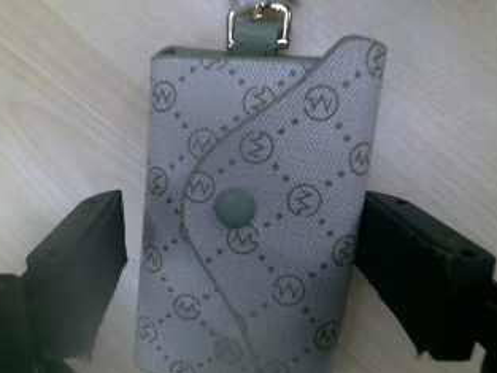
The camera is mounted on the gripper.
(1) Point to the round sage-green snap, then give the depth in inches. (Use "skip" if it's out of view.)
Solution: (234, 208), 3.5 inches
(2) Looking at this photo, what's the depth of the pale metal clasp? Answer in a sentence. (Use "skip" if it's out of view.)
Solution: From where the picture was taken, the pale metal clasp is about 3.9 inches away.
